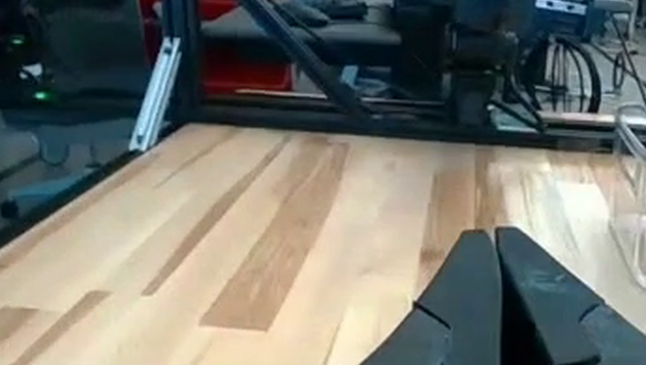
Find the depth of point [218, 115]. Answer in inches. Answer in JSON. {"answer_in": 32.1}
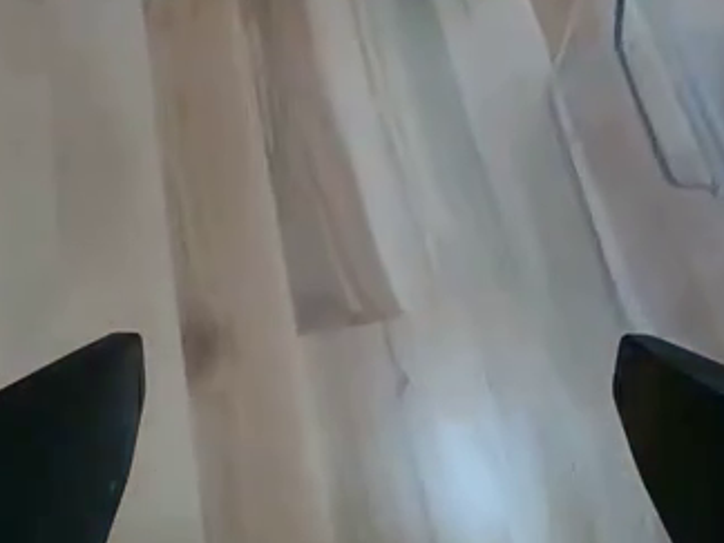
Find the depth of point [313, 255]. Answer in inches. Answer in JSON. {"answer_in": 11.3}
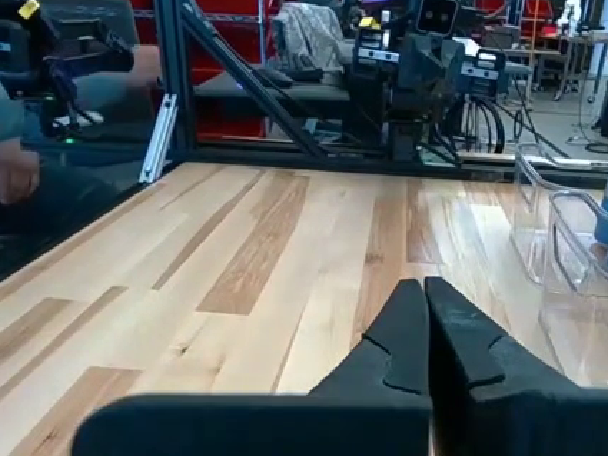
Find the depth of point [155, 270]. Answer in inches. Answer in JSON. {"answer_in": 17.9}
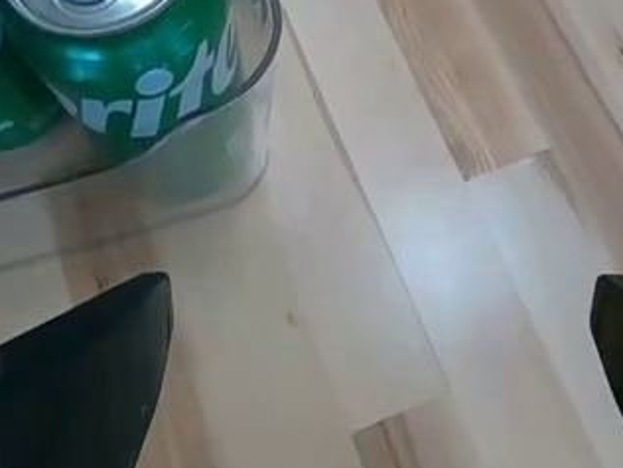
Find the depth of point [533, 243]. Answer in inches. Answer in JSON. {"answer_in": 10.9}
